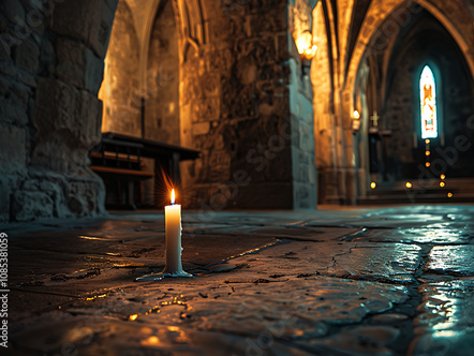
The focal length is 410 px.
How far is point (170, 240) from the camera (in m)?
1.217
